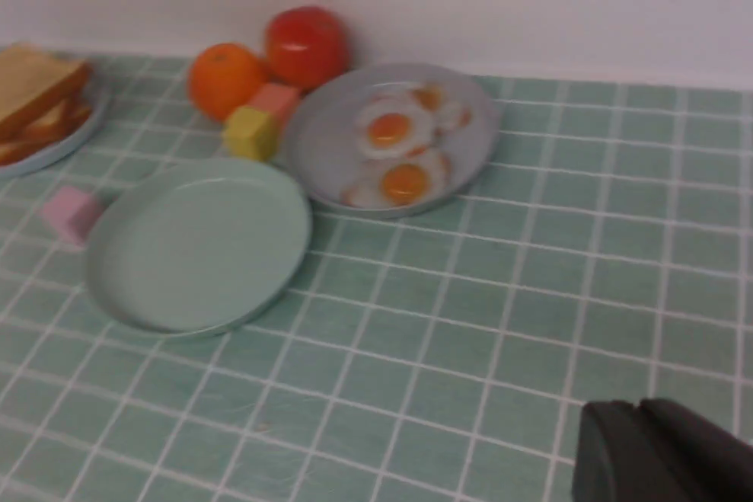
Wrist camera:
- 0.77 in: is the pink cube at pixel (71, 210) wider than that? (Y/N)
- Y.
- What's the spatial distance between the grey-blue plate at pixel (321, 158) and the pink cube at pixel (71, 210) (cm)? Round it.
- Around 22 cm, point to point.
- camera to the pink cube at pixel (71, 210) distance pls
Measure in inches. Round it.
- 23 in or so.
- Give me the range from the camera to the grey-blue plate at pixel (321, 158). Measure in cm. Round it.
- Looks like 61 cm.
